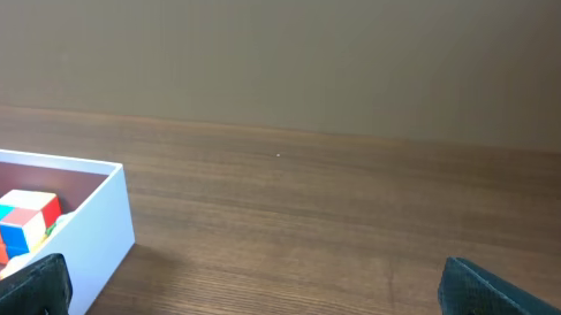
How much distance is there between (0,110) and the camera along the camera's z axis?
651mm

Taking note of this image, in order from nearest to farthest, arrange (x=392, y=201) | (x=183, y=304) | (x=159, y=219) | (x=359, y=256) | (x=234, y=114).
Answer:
(x=183, y=304) → (x=359, y=256) → (x=159, y=219) → (x=392, y=201) → (x=234, y=114)

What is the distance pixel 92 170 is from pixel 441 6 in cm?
49.9

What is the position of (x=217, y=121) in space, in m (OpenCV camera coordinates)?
(-0.112, -0.064, 0.649)

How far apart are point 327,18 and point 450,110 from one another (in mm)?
242

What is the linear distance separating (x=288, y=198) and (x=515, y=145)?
1.315 feet

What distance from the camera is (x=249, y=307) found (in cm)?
31.6

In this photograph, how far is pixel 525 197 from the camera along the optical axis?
0.492 m

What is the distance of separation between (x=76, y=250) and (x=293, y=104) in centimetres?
41.9

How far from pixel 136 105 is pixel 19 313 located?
0.626m

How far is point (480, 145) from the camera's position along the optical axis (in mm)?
619

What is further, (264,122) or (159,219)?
(264,122)

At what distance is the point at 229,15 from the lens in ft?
1.848

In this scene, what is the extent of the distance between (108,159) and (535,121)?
641mm

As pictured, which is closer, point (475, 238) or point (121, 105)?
point (475, 238)

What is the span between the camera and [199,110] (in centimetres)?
64.3

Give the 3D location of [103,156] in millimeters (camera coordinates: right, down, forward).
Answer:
(-254, -1, 520)

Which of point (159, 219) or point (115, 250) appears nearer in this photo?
point (115, 250)

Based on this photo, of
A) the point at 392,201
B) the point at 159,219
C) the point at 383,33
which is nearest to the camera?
the point at 159,219

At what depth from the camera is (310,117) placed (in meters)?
0.627

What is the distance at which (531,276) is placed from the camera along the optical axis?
0.370 meters

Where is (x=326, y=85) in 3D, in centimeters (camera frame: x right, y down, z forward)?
(7.3, -11.6, 59.9)

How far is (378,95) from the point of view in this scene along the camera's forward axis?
598 mm
